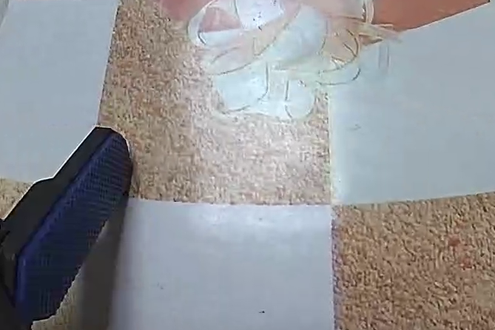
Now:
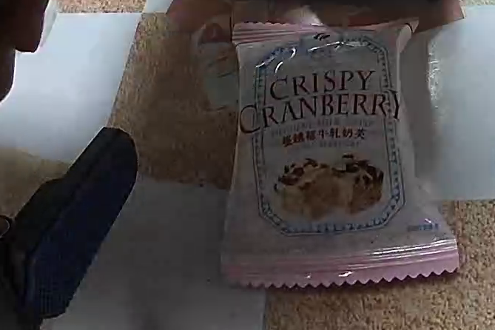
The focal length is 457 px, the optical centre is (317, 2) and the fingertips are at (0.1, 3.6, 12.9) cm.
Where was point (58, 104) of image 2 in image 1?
[28, 100]
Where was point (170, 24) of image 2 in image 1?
[159, 9]
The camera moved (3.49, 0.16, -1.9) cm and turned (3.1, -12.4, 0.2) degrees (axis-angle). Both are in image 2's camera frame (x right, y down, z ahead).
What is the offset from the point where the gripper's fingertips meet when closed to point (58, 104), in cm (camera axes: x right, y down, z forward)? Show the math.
Match in image 1: (28, 100)
Lens distortion: large, but it has little effect on this depth
Without the rotation = (28, 100) rotated by (-3.1, 12.4, -0.2) degrees = (149, 116)
Parallax in x = 149 - 58 = 91 px
Pixels from centre = 149 - 317 = -168 px
Depth = (focal length × move right - pixels from centre × move ahead) / parallax = (457 × 3.49 - (-168) × (-1.9)) / 91 = (1594.93 - 319.2) / 91 = 1275.73 / 91 = 14.0 cm
Right of the camera ≈ -9.2 cm
Down from the camera ≈ 3.6 cm
Offset = (right, down, depth) - fingertips = (-9.2, 3.6, 14.0) - (0.1, 3.6, 12.9) = (-9.3, 0.0, 1.1) cm
If I closed now, would that point be between the fingertips? no
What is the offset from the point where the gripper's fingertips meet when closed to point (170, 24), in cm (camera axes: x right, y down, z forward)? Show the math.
Match in image 1: (159, 9)
Lens distortion: small
Without the rotation = (159, 9) rotated by (-3.1, 12.4, -0.2) degrees = (263, 33)
Parallax in x = 263 - 170 = 93 px
Pixels from centre = 263 - 317 = -54 px
Depth = (focal length × move right - pixels from centre × move ahead) / parallax = (457 × 3.49 - (-54) × (-1.9)) / 93 = (1594.93 - 102.6) / 93 = 1492.33 / 93 = 16.0 cm
Right of the camera ≈ -5.4 cm
Down from the camera ≈ 0.8 cm
Offset = (right, down, depth) - fingertips = (-5.4, 0.8, 16.0) - (0.1, 3.6, 12.9) = (-5.5, -2.8, 3.1) cm
If I closed now, would that point be between the fingertips? no
